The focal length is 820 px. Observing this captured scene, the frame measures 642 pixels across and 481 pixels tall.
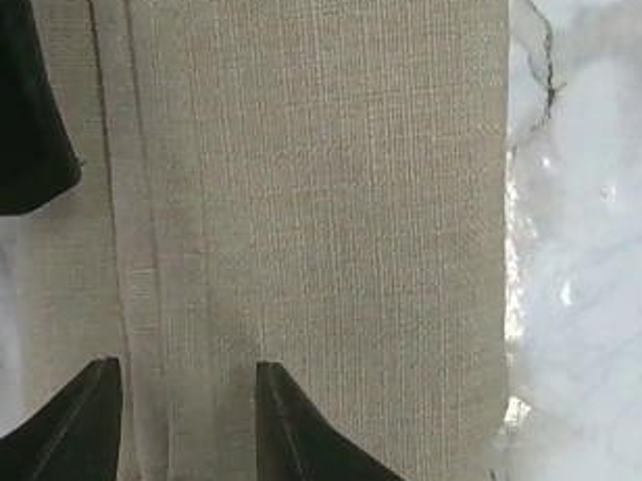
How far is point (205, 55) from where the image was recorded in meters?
0.148

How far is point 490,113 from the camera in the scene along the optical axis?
0.157 metres

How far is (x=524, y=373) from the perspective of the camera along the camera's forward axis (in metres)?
0.184

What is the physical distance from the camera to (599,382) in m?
0.186

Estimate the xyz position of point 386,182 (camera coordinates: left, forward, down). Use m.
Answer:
(-0.012, 0.152, -0.011)

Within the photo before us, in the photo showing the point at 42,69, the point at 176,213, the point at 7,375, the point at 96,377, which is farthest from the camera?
the point at 7,375

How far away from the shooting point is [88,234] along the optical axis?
16.5cm

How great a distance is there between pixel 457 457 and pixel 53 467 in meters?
0.099

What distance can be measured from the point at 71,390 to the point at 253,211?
1.88 inches

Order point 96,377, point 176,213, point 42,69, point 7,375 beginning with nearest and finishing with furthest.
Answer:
point 42,69
point 96,377
point 176,213
point 7,375

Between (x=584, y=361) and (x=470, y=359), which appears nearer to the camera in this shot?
(x=470, y=359)

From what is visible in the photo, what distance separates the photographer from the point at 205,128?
0.487 feet

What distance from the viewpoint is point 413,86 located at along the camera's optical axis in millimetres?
154

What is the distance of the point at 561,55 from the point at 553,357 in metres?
0.064

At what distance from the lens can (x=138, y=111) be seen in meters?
0.152

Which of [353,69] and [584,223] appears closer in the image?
[353,69]

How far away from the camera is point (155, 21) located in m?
0.147

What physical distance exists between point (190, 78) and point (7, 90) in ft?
0.154

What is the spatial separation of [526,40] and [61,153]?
9.9 centimetres

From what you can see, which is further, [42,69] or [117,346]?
[117,346]

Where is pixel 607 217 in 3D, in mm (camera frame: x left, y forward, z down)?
(-60, 180, -5)

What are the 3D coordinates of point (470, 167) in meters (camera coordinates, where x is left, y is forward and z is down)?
(-0.027, 0.156, -0.013)

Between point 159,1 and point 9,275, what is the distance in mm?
66
